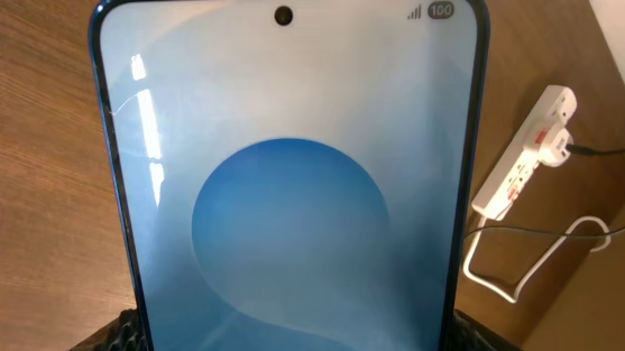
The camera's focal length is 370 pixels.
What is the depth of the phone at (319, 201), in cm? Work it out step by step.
Real size ~ 7.4 cm
Edges: (118, 201), (466, 201)
Apparent size = 466 - 118 = 348 px
Distance = focal length * real size / apparent size = 370 * 7.4 / 348 = 7.9 cm
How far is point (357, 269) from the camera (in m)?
0.083
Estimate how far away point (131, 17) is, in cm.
6.6
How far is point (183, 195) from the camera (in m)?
0.076
